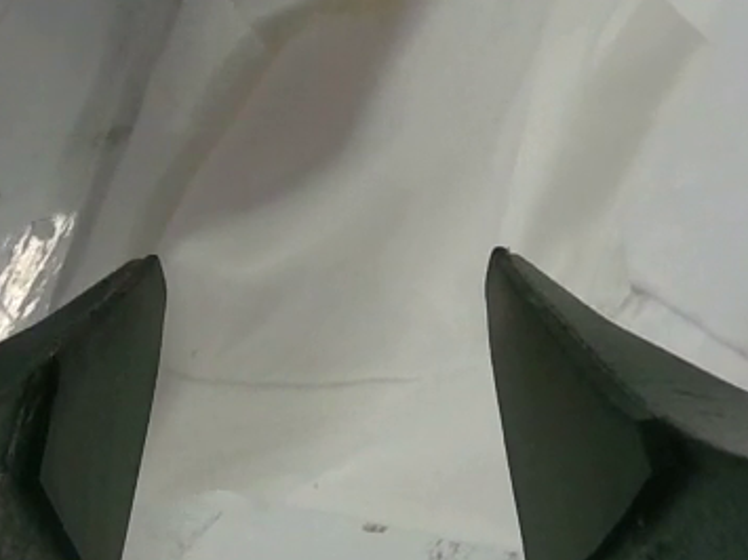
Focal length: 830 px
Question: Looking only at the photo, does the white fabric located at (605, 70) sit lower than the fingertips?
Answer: No.

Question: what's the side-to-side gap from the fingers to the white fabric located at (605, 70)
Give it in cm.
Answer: Right 8.4 cm.

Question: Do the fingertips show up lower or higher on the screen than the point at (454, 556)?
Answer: Higher.

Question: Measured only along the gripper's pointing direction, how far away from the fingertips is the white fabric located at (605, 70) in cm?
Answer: Around 10.0 cm.

